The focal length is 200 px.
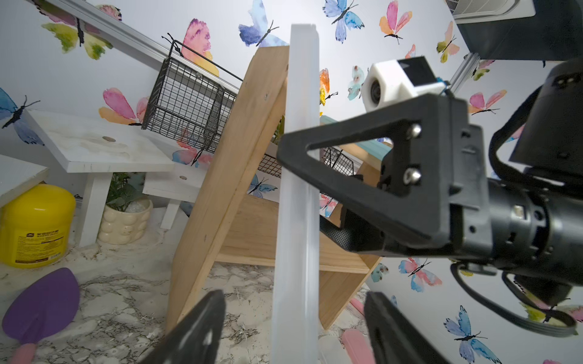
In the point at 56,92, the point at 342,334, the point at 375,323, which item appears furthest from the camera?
the point at 342,334

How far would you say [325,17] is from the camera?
1.821ft

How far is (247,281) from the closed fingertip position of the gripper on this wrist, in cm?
51.3

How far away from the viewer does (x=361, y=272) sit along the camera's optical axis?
48.1cm

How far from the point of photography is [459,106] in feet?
0.342

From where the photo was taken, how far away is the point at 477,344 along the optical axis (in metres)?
0.617

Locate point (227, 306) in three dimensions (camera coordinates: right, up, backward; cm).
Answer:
(-15.3, -25.8, -46.7)

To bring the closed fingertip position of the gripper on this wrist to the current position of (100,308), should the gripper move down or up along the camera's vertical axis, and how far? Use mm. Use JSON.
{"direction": "down", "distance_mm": 145}

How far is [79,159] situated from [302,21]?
55.2 centimetres

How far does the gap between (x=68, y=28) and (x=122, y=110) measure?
0.481 ft

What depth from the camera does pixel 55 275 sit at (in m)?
0.334

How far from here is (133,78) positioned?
455 millimetres

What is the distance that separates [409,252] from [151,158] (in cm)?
41.5

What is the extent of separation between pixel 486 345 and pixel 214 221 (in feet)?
2.787

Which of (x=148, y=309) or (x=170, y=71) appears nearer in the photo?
(x=148, y=309)

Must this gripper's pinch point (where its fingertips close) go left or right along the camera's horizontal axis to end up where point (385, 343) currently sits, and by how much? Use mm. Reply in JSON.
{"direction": "right", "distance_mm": 32}

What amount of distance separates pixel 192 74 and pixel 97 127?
0.210 m

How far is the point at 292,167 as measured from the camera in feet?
0.360

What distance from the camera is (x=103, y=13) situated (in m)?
0.383

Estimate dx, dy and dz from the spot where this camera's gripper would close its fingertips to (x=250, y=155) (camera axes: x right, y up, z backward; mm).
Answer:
(-52, 83, -145)

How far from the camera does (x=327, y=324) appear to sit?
558 mm

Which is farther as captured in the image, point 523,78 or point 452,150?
point 523,78

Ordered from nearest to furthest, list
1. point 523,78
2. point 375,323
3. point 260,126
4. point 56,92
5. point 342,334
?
point 375,323 < point 260,126 < point 56,92 < point 342,334 < point 523,78

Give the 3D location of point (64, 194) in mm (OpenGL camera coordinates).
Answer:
(-372, -13, -331)

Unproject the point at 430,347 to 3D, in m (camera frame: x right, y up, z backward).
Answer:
(0.040, -0.045, -0.060)

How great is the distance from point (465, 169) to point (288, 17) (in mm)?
586

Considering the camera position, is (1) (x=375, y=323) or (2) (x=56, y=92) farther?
(2) (x=56, y=92)
